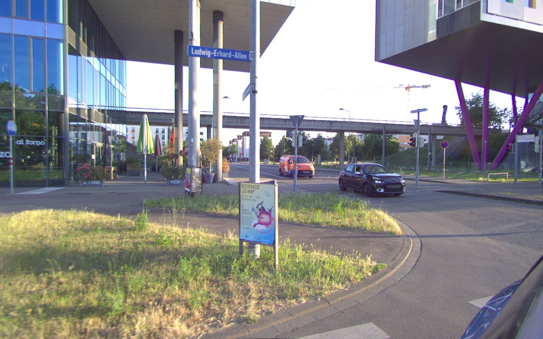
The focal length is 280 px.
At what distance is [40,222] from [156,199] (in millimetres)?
4064

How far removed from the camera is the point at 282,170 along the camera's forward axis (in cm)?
2684

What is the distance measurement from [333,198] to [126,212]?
278 inches

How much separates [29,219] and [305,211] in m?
6.71

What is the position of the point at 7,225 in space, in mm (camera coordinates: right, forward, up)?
(-5273, 5684, -1156)

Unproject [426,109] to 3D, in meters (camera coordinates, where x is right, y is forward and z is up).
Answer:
(9.26, 16.41, 3.20)

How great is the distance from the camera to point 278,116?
130ft

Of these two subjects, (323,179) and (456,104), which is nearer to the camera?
(323,179)

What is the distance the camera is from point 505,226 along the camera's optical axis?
22.1ft

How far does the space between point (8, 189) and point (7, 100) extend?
419 cm

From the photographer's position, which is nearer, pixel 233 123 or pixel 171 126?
pixel 171 126

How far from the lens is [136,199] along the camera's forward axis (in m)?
10.4

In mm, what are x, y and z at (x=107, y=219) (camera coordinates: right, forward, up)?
(-3813, 6663, -1209)

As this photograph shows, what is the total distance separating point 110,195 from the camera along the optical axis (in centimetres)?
1133

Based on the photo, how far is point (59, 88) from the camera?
14.3 meters

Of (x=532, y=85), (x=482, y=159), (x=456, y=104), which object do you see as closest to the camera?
(x=532, y=85)

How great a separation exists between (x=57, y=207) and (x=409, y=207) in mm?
11169

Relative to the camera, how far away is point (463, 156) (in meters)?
49.6

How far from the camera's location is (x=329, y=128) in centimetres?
4266

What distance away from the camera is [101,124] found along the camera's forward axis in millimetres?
19649

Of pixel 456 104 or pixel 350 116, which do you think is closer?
pixel 350 116

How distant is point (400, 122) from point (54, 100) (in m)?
44.9

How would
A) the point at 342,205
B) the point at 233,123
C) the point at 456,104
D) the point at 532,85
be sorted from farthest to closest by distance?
the point at 456,104, the point at 532,85, the point at 233,123, the point at 342,205
